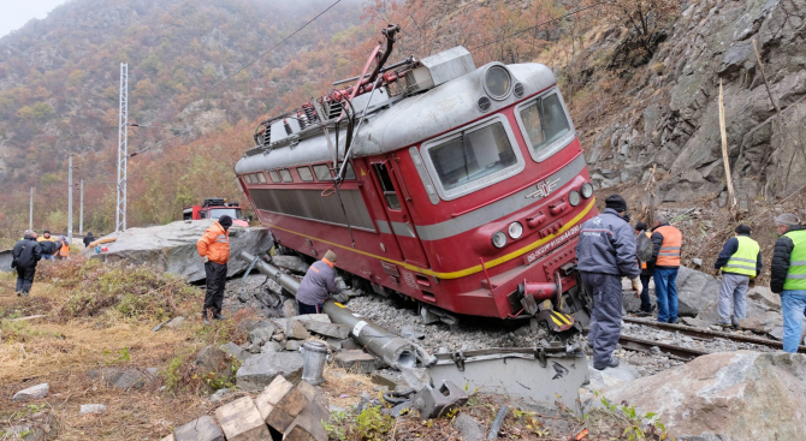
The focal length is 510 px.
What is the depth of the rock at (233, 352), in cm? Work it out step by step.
Edges: (221, 344), (247, 357)
Physical size ≈ 31.2 cm
Size in the image = √((247 - 221)² + (357 - 344)²) = 29 px
Distance = focal length · physical size / size in the image = 510 · 31.2 / 29 = 548.7 cm
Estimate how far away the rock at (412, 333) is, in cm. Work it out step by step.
Edges: (400, 329), (425, 338)
Physical size ≈ 36.9 cm
Size in the image = √((425 - 400)² + (338 - 329)²) = 27 px
Distance = focal length · physical size / size in the image = 510 · 36.9 / 27 = 697.0 cm
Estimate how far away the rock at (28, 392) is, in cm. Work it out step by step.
Edges: (12, 399), (49, 388)
Physical size ≈ 35.4 cm
Size in the image = √((49 - 12)² + (399 - 388)²) = 39 px
Distance = focal length · physical size / size in the image = 510 · 35.4 / 39 = 462.9 cm
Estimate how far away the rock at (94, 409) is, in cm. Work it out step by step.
Edges: (79, 409), (106, 407)
Physical size ≈ 22.7 cm
Size in the image = √((106 - 79)² + (409 - 407)²) = 27 px
Distance = focal length · physical size / size in the image = 510 · 22.7 / 27 = 428.8 cm
